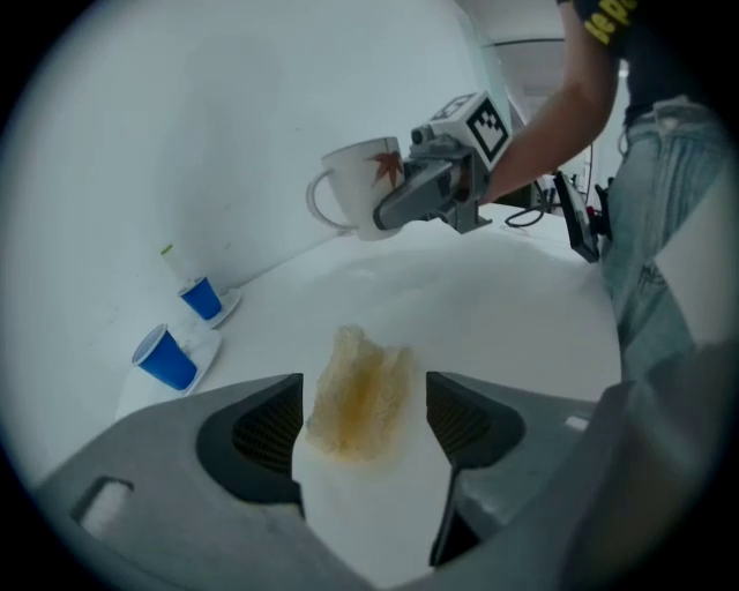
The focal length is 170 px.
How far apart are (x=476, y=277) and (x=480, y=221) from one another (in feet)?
0.260

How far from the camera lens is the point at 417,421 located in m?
0.110

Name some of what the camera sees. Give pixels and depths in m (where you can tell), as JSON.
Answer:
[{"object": "cup", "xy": [360, 185], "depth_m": 0.133}, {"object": "yellowish sponge", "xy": [360, 393]}]

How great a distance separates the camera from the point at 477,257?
0.264 metres

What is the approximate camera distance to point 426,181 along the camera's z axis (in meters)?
0.130

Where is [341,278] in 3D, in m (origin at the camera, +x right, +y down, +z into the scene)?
(-0.048, -0.025, 0.304)

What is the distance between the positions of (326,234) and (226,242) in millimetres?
264

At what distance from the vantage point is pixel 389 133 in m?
0.479

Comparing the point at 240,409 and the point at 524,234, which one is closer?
the point at 240,409

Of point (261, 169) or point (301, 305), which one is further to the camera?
point (261, 169)

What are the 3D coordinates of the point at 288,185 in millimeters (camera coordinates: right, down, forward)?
(-200, -270, 373)

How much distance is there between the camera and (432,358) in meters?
0.151

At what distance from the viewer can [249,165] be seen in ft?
0.984

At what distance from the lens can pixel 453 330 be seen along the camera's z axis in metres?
0.169

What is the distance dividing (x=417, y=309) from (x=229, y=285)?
43.6 cm

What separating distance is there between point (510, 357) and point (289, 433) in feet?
0.583

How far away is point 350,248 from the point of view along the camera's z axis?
1.339 feet
